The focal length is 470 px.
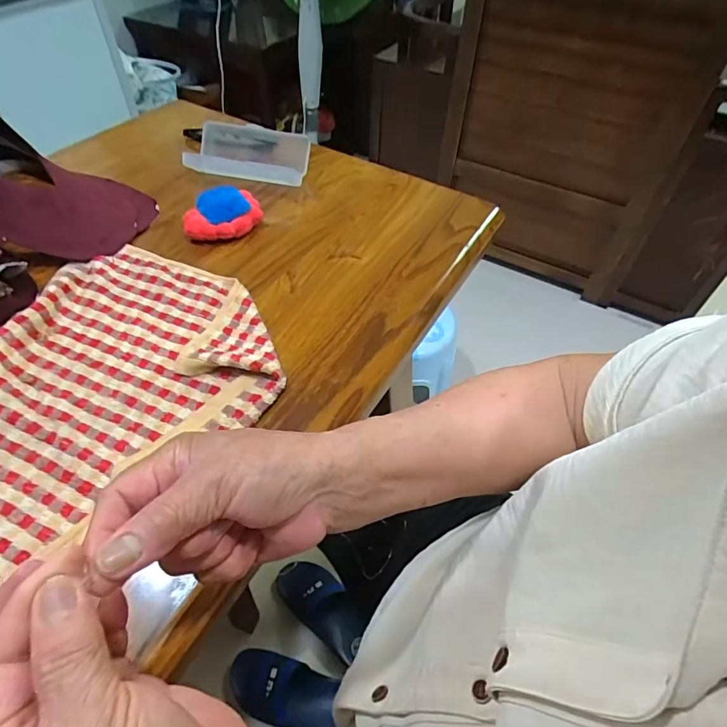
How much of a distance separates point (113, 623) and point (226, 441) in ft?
0.36

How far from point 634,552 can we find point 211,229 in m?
0.49

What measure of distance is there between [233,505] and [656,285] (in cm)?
171.4

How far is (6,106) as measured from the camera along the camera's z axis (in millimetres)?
1411

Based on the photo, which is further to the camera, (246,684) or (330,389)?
(246,684)

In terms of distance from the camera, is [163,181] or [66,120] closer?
[163,181]

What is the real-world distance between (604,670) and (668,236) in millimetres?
1579

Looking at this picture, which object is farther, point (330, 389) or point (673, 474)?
point (330, 389)

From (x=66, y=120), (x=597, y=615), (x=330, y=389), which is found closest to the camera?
(x=597, y=615)

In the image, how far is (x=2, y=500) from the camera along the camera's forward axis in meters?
0.33

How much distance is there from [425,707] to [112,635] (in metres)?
0.17

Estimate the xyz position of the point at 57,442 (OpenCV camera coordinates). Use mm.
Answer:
(-234, 60, 359)

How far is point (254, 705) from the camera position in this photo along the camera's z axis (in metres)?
0.85

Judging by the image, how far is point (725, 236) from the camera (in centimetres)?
138.2

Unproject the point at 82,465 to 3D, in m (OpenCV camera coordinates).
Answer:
(-0.208, 0.076, 0.348)

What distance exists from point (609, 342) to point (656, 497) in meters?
1.59

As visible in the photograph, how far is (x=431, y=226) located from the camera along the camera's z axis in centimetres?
57.7

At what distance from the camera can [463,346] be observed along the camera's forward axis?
4.953 feet

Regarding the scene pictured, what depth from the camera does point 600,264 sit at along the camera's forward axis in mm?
1564

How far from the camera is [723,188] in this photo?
1.30 metres

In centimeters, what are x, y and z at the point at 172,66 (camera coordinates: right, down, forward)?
(-71.8, -111.3, 176.0)

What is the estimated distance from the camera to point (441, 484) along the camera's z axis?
0.29m

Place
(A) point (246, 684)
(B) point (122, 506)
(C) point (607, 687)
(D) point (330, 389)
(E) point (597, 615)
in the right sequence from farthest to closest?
(A) point (246, 684) > (D) point (330, 389) > (B) point (122, 506) > (E) point (597, 615) > (C) point (607, 687)
